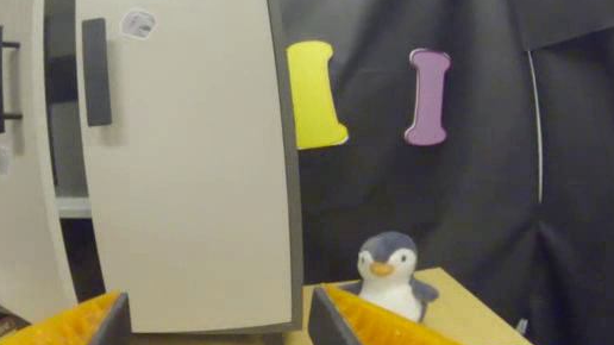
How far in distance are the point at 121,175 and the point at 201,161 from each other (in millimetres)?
110

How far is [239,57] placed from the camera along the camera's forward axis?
0.46 m

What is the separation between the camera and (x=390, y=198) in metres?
1.10

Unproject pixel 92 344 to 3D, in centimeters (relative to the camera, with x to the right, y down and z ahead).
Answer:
(-6.3, 6.4, 9.5)

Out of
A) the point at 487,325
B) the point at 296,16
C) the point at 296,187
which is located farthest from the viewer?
the point at 296,16

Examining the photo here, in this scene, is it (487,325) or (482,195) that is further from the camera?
(482,195)

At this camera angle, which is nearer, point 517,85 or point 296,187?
point 296,187

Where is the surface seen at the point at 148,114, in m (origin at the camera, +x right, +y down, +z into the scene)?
(-0.201, -0.083, 0.449)

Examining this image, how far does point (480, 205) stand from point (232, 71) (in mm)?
947

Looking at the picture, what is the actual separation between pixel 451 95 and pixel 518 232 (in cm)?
54.3

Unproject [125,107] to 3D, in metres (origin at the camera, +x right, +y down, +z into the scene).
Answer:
(-0.231, -0.094, 0.441)

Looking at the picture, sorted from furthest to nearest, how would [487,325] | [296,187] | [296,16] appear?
[296,16]
[487,325]
[296,187]

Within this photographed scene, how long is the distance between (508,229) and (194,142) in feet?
3.48

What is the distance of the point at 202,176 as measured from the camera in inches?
18.83

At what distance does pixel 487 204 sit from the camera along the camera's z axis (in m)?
1.10

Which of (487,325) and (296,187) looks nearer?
(296,187)

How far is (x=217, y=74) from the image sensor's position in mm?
458

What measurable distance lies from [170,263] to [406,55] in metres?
0.85

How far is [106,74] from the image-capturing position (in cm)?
42.1

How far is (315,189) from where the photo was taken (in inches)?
40.77

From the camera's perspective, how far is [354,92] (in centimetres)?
99.6

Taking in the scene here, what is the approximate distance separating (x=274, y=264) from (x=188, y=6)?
16.42 inches

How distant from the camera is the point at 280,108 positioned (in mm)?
485
